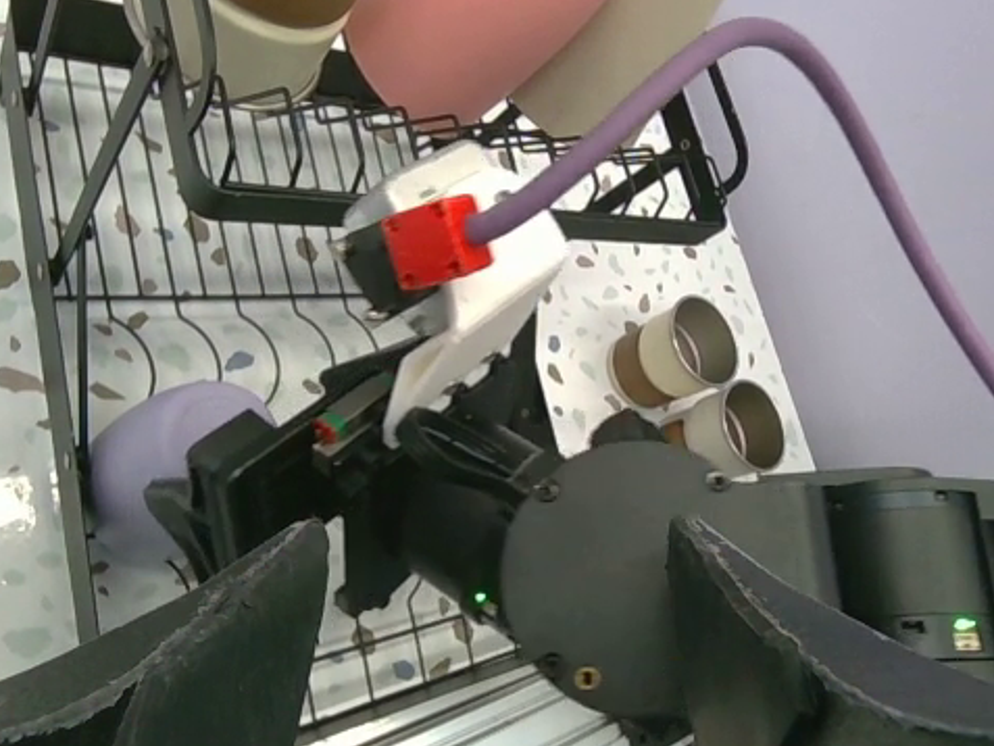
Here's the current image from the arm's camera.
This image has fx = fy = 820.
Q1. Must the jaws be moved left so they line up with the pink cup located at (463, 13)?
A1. yep

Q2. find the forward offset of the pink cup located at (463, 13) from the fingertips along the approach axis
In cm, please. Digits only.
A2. 24.6

